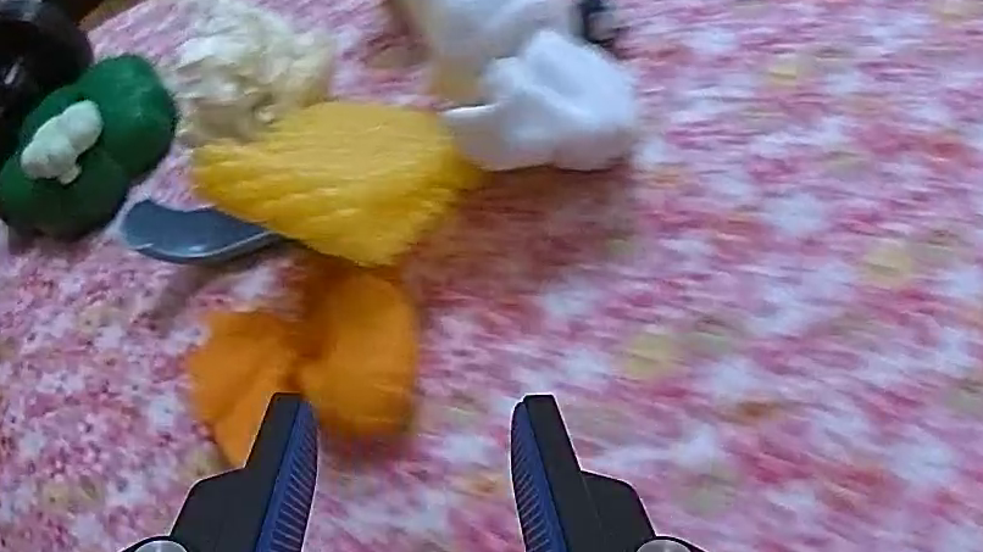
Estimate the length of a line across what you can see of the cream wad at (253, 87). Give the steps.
True span ≈ 4.1 cm
Edges: (174, 54), (301, 107)
Apparent span = √((301 - 174)² + (107 - 54)²) = 138 px
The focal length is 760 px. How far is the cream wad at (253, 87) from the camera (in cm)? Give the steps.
Distance from the camera = focal length · true span / apparent span = 760 · 4.1 / 138 = 22.6 cm
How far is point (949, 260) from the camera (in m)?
0.143
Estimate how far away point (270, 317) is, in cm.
19.3
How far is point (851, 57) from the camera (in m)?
0.186
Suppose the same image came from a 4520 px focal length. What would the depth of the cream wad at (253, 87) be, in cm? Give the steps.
Distance from the camera = focal length · true span / apparent span = 4520 · 4.1 / 138 = 134.3 cm
